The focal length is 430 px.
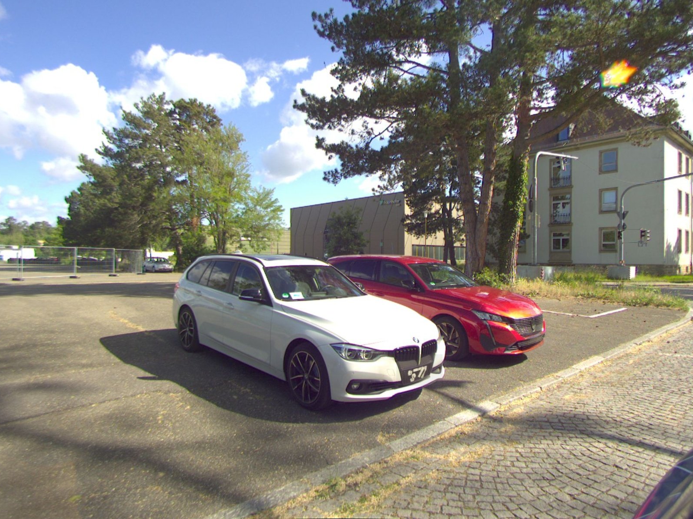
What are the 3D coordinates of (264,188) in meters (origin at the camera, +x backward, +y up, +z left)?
(-42.10, 6.72, 8.11)

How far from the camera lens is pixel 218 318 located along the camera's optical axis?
563 cm

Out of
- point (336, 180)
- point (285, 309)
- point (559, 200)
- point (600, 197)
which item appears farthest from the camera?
point (559, 200)

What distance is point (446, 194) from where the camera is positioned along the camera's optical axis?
44336 mm

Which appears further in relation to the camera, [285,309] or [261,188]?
[261,188]

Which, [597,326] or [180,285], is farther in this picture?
[597,326]

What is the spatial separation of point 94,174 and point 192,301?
42.6 metres

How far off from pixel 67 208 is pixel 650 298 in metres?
76.4

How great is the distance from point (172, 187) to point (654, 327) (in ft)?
143

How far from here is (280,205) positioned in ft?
142

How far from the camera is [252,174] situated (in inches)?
1869

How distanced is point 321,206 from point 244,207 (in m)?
27.5

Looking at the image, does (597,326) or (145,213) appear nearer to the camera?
(597,326)

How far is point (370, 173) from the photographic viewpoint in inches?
561

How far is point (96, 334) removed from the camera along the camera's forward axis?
7164 millimetres

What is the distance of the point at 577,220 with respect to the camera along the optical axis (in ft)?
135

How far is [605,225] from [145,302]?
4051 cm

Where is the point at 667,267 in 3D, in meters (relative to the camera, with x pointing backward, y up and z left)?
(-35.94, -0.60, -26.52)

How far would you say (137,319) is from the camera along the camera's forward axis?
8.64 meters

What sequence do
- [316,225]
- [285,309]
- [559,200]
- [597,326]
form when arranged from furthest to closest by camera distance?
[316,225] > [559,200] > [597,326] > [285,309]

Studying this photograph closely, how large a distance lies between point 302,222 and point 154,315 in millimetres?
66183

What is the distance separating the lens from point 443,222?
4161cm

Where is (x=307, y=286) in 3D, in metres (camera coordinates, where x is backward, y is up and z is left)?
(-6.55, -0.40, 0.60)
